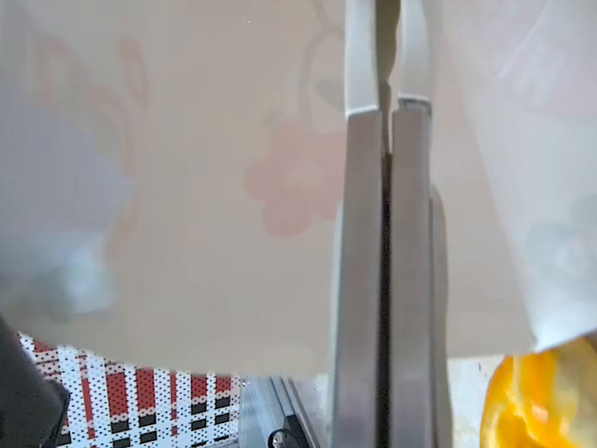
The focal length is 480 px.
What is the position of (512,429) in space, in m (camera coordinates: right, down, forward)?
(0.073, 0.066, 0.152)

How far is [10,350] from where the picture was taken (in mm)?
120

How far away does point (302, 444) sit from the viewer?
44.5 cm

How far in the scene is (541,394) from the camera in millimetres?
139

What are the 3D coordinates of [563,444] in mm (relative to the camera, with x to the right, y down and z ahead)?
(83, 64, 137)

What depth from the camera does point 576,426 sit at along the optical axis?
13.3cm

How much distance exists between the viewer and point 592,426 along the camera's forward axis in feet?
0.43

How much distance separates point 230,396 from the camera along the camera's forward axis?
29.10 inches

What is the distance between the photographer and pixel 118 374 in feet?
2.19

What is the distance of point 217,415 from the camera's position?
74.7 centimetres

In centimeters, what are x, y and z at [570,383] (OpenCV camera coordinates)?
(8.3, 4.6, 13.4)

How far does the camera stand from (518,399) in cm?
14.9
